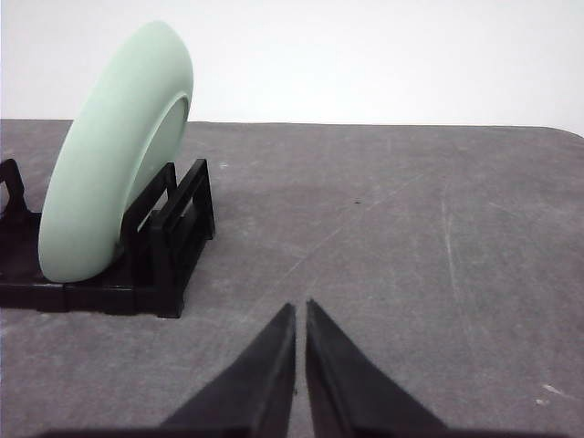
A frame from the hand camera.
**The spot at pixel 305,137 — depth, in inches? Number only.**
25

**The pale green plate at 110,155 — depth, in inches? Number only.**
9

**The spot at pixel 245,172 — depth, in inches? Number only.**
21

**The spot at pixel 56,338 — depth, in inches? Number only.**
11

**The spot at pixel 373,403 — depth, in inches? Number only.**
3

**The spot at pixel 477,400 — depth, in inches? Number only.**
10

